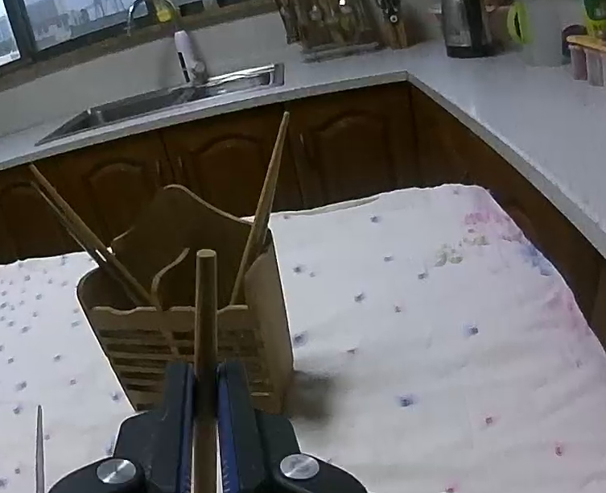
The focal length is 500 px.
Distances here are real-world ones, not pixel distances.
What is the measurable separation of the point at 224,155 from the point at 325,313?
96.4 centimetres

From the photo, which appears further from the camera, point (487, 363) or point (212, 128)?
point (212, 128)

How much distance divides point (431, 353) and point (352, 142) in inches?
40.29

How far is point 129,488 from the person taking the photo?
0.068m

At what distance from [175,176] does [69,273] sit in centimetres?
77.9

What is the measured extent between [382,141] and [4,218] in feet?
4.064

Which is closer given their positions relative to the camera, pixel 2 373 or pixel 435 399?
pixel 435 399

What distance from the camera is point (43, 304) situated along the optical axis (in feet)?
1.985

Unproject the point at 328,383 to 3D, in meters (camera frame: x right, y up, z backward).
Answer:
(0.025, -0.118, -0.419)

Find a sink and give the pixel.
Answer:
(171,99)

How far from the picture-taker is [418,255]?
1.867ft

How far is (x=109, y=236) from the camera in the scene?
58.35 inches

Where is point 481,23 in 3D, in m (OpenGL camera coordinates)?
(0.535, 0.615, -1.248)

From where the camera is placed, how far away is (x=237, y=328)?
350mm

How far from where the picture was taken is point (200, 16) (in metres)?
1.683

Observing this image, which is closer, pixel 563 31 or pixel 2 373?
pixel 2 373

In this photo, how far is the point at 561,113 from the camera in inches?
30.36

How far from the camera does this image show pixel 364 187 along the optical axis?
56.62 inches
